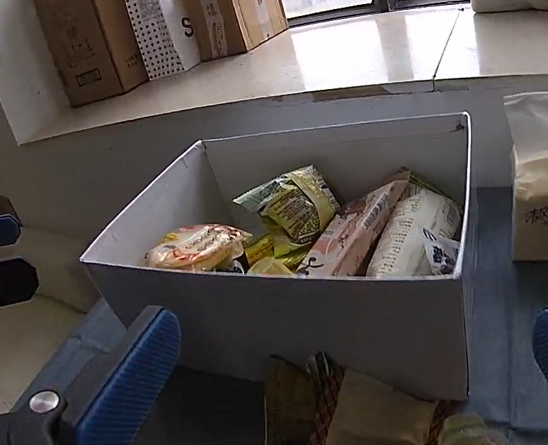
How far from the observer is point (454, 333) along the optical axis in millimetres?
212

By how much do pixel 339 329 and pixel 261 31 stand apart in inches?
31.38

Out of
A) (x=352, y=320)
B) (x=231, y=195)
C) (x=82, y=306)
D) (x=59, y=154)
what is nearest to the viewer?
(x=352, y=320)

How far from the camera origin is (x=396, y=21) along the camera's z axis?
73.2 centimetres

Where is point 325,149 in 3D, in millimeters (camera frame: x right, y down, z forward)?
(50, -71, 408)

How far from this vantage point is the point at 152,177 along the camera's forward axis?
27.26 inches

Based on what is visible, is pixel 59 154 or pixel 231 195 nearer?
pixel 231 195

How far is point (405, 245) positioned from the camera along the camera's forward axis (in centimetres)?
30.7

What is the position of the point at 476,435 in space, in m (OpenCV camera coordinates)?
(0.104, 0.120, 0.195)

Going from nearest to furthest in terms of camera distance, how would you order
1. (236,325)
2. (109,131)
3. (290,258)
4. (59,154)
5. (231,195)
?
(236,325)
(290,258)
(231,195)
(109,131)
(59,154)

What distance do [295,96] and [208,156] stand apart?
0.123 meters

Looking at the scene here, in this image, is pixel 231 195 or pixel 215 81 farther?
pixel 215 81

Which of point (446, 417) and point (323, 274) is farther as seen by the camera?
point (323, 274)

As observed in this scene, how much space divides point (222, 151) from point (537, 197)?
1.050 ft

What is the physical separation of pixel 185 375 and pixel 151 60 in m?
0.741

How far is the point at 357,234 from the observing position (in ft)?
1.077

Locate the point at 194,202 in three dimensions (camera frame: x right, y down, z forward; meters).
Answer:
(-0.087, -0.020, 0.460)

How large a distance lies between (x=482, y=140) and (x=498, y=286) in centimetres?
17.4

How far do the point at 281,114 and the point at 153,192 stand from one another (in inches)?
7.58

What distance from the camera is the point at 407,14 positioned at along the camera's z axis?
0.779m

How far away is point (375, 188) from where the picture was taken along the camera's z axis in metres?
0.404

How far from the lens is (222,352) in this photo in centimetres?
31.5

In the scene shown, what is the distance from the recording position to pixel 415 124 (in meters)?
0.357
